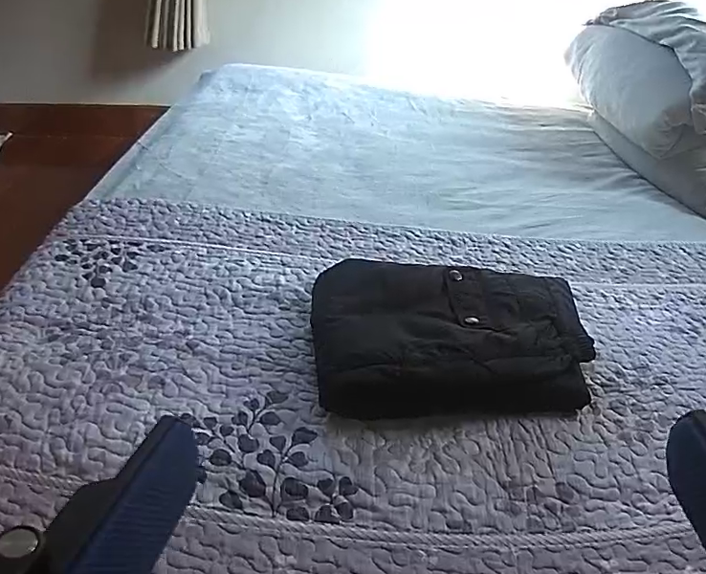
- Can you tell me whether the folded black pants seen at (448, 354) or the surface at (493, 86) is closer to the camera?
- the folded black pants seen at (448, 354)
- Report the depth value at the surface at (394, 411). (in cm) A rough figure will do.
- about 63 centimeters
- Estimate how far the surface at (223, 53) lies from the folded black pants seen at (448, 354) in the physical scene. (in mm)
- about 1997 millimeters
